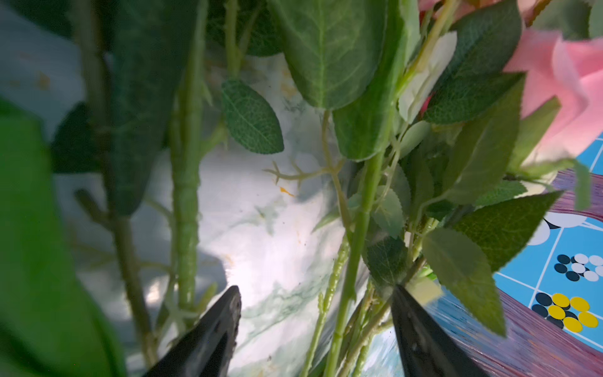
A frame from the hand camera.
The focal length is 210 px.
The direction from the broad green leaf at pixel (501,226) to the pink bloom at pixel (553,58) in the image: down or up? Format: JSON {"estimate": "up"}
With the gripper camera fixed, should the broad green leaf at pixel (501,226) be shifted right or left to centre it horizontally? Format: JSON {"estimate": "left"}
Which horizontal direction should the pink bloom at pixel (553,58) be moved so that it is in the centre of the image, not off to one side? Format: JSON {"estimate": "left"}
